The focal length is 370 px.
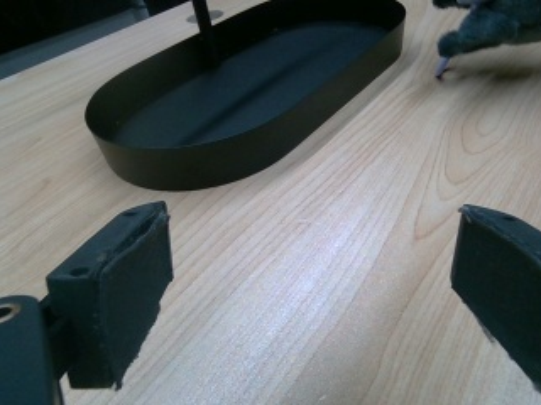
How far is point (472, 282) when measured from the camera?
8.3cm

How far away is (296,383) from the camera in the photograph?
13.0 cm

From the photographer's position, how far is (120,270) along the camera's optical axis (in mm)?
70

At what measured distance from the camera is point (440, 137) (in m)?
0.224

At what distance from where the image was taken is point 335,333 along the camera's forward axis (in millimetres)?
142

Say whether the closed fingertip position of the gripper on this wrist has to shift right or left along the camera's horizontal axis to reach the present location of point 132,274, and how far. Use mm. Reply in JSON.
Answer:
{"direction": "left", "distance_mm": 39}

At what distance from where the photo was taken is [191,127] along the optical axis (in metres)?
0.265

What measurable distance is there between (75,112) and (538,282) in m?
0.345

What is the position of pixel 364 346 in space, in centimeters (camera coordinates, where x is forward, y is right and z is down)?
(13.6, 3.5, 5.4)

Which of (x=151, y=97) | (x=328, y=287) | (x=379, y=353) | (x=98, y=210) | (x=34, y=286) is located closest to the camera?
(x=379, y=353)

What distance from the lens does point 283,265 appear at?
0.169m

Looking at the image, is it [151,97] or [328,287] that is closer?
[328,287]

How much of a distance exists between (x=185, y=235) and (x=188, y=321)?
50mm

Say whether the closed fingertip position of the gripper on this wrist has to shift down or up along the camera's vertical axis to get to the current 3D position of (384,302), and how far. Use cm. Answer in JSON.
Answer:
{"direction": "down", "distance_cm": 3.3}

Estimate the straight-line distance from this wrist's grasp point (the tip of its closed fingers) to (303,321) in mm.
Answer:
53

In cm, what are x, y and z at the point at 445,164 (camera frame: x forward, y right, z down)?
(20.4, 9.9, -2.1)

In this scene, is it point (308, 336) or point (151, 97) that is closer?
point (308, 336)

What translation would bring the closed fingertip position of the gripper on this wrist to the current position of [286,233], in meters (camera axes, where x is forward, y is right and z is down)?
(0.070, -0.003, 0.008)

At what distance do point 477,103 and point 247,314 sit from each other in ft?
0.690

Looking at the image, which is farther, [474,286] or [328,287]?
[328,287]

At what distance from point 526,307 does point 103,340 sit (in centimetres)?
7.7

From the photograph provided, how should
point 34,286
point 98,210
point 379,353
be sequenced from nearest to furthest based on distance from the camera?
point 379,353
point 34,286
point 98,210

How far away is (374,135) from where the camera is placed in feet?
0.769

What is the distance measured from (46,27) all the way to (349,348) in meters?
1.875

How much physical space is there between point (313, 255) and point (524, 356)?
10.6cm

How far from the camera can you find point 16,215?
222 millimetres

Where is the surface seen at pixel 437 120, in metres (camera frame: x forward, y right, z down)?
(0.238, 0.109, -0.054)
